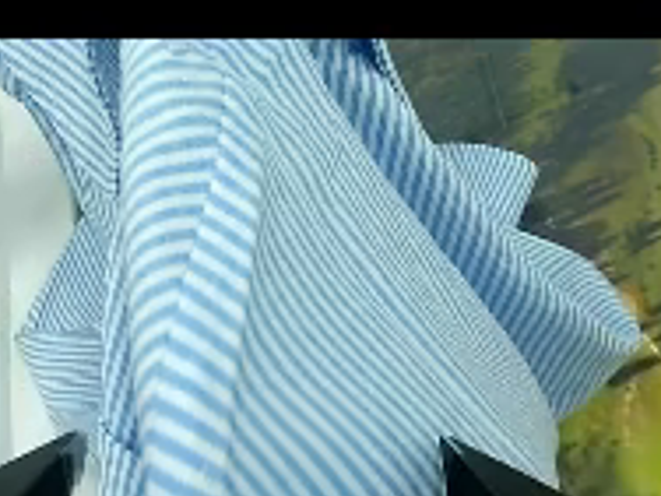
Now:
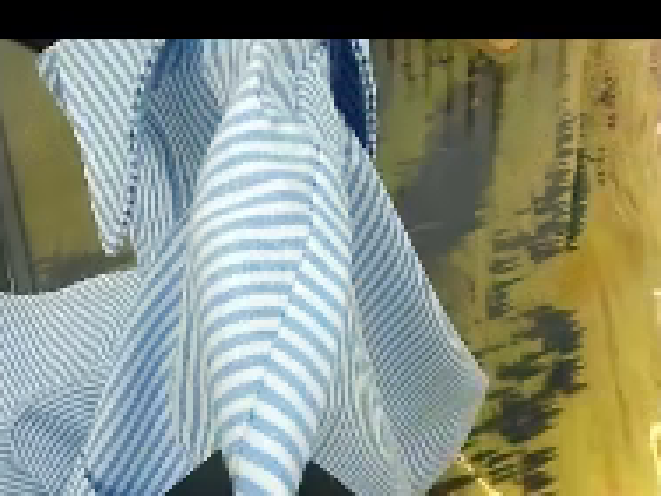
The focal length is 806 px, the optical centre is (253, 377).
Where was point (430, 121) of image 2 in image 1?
out of view
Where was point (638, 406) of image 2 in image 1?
out of view
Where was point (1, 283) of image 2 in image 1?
hidden
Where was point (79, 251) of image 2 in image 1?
hidden
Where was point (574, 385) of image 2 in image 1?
out of view
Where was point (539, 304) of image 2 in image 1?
out of view
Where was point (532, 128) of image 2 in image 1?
out of view
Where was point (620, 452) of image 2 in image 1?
out of view
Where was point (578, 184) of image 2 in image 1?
out of view
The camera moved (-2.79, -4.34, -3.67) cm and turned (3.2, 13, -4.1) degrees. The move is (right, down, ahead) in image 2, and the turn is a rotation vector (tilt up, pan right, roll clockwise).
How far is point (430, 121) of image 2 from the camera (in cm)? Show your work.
Match in image 1: out of view, so can't triangulate
Depth by eye ≈ 90.0 cm
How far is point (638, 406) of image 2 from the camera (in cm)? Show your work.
Match in image 1: out of view, so can't triangulate
Depth by eye ≈ 63.2 cm
